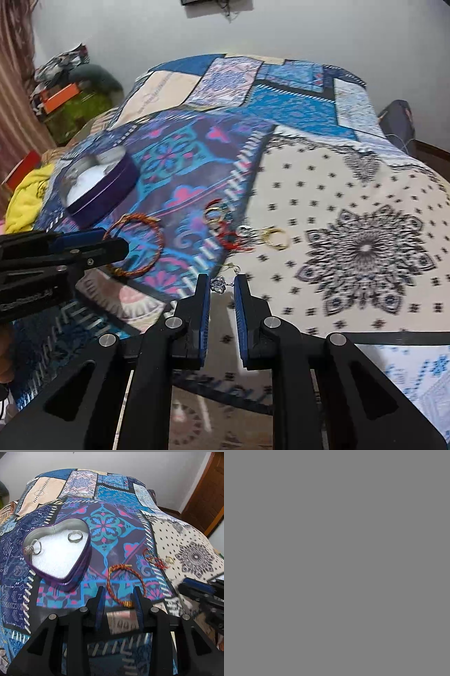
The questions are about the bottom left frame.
Question: The purple heart-shaped tin at pixel [33, 562] — depth? I need it in centimetres. Answer in JSON.
Answer: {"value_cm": 10.4}

Question: Quick check: how far is the purple heart-shaped tin at pixel [33, 562] from the patchwork bedspread at pixel [112, 524]? I need it in centimetres. Answer in JSON.
Answer: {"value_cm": 14.4}

Question: need distance the surface at [115, 526] to the surface at [191, 574]
I need it in centimetres. Answer in JSON.
Answer: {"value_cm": 18.1}

Question: how far away is the patchwork bedspread at pixel [112, 524] from the camera in this shot
I need it in centimetres. Answer in JSON.
Answer: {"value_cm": 18.4}

Question: Assess if the surface at [111, 493] is at a larger distance from the camera than the surface at [115, 526]. Answer in JSON.
Answer: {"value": true}

Question: depth from camera for the surface at [194, 506]
I need it in centimetres. Answer in JSON.
Answer: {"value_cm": 126.2}

Question: How far does the camera sit from the surface at [33, 605]? I need it in centimetres. Answer in JSON.
Answer: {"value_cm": 9.5}

